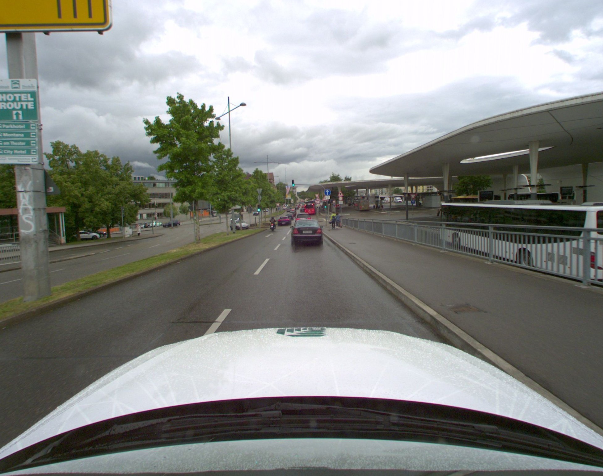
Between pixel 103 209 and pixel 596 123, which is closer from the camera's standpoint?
pixel 596 123

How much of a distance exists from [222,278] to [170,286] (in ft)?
4.17

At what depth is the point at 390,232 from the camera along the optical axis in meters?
16.3

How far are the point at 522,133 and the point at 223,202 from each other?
2068 centimetres

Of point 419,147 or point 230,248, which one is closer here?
point 230,248

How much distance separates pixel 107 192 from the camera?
3432cm

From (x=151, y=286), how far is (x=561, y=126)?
1983 centimetres

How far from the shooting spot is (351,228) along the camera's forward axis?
28699 mm

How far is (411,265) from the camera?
311 inches

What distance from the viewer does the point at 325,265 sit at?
920 cm

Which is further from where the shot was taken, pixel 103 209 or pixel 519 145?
pixel 103 209

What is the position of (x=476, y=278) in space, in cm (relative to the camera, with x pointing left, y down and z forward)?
(-347, 78, 610)

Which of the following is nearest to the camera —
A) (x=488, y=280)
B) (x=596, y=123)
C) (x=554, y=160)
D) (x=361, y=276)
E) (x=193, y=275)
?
(x=488, y=280)

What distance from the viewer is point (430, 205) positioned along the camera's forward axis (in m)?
78.2

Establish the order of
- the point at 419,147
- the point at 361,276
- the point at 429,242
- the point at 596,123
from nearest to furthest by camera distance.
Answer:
1. the point at 361,276
2. the point at 429,242
3. the point at 596,123
4. the point at 419,147

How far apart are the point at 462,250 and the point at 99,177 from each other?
39.0 m

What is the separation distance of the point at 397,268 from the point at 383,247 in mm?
4717

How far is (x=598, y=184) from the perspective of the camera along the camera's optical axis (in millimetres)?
46527

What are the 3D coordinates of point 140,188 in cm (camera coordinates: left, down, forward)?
(2230, -677, 4082)

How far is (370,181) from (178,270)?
67727mm

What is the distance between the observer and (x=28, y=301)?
5529 mm

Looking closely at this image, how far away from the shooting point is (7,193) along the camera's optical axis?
110 feet

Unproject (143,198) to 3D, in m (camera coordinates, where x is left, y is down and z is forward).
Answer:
(22.99, -5.73, 42.97)
